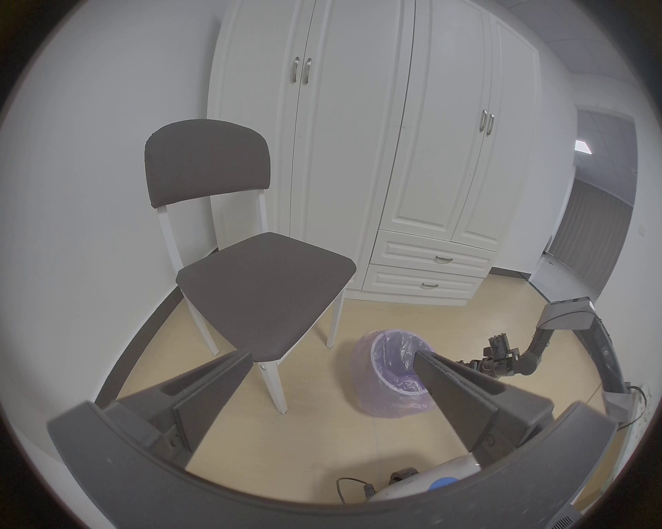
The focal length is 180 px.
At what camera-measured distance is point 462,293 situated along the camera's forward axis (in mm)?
990

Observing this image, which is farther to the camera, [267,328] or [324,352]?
[324,352]

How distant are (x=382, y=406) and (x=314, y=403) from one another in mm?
250

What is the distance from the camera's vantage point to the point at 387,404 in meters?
0.40

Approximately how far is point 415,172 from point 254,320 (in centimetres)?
77.4

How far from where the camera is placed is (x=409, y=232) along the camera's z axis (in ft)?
2.60

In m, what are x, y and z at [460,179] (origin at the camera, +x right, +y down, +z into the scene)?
(0.584, -0.387, 0.643)

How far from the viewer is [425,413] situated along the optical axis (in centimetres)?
50.8

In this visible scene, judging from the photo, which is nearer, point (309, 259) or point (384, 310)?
point (309, 259)

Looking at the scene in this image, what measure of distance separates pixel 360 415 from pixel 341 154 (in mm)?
968

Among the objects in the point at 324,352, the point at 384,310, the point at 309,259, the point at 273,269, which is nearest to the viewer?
the point at 273,269

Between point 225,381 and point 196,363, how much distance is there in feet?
2.58

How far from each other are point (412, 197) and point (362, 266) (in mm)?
408

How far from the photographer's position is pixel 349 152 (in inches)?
24.45

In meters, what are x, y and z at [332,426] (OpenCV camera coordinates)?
(0.007, 0.538, 0.467)

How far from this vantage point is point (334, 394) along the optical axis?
570 mm

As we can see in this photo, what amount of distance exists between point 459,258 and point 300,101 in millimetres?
1054

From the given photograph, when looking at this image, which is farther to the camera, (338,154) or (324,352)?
(324,352)

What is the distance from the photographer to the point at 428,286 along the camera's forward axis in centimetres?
96.3

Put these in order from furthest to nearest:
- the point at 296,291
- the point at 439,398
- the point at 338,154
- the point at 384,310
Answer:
the point at 384,310 > the point at 338,154 > the point at 296,291 > the point at 439,398

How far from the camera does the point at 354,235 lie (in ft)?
2.66

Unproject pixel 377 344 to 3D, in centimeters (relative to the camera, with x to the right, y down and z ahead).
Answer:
(14.4, 24.6, 51.5)

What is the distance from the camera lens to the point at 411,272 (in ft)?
3.01
